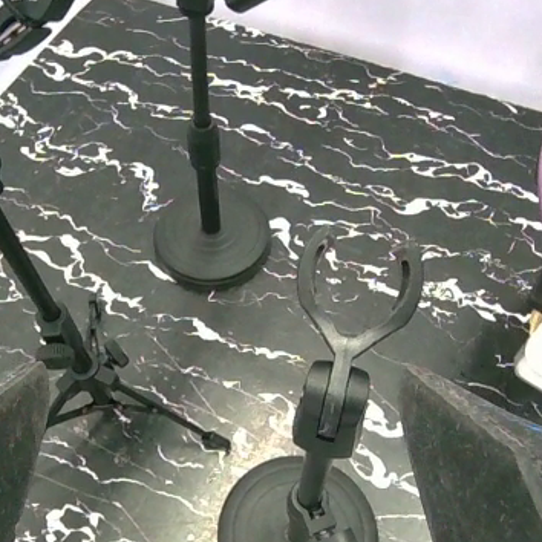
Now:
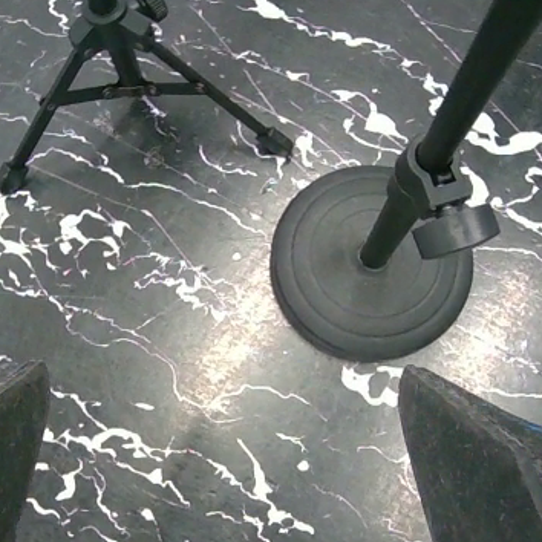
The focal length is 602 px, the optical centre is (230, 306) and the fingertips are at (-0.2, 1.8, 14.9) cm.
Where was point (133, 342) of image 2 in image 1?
out of view
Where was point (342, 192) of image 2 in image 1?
[269, 481]
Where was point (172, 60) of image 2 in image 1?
[134, 394]
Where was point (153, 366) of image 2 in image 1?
out of view
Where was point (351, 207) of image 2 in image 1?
[276, 494]
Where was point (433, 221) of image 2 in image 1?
out of view
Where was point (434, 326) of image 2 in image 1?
out of view
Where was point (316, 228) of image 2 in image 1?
[251, 513]
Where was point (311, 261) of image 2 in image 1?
[248, 540]
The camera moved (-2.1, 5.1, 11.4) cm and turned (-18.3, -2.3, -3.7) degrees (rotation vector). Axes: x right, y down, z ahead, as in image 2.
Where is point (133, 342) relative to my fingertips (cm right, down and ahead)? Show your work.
In image 1: out of view, so can't triangulate
Depth: about 35.2 cm
Right of the camera = (x - centre x) * depth / focal length = (133 - 230) * 35.2 / 602 = -5.7 cm
Down from the camera = (y - centre y) * depth / focal length = (342 - 306) * 35.2 / 602 = 2.1 cm
Offset = (right, down, depth) - fingertips = (-5.7, 2.1, 35.2) - (-0.2, 1.8, 14.9) = (-5.5, 0.3, 20.3) cm
Would closing now pinch that exact spot? no
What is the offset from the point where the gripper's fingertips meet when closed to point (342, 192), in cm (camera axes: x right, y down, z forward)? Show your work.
In image 1: (269, 481)
Lens distortion: small
With the camera's turn undone = (269, 481) rotated by (18.3, 2.3, 3.7) degrees = (287, 287)
Disparity in y = 287 - 192 = 95 px
Pixels from centre = 287 - 306 = -19 px
Depth = (focal length * move down - pixels from centre * move ahead) / disparity = (602 * 5.1 - (-19) * 11.4) / 95 = (3070.2 - (-216.6)) / 95 = 3286.8 / 95 = 34.6 cm
Right of the camera = (x - centre x) * depth / focal length = (342 - 230) * 34.6 / 602 = 6.4 cm
Down from the camera = (y - centre y) * depth / focal length = (192 - 306) * 34.6 / 602 = -6.6 cm
Offset = (right, down, depth) - fingertips = (6.4, -6.6, 34.6) - (-0.2, 1.8, 14.9) = (6.6, -8.4, 19.7) cm
Would closing now pinch that exact spot? no
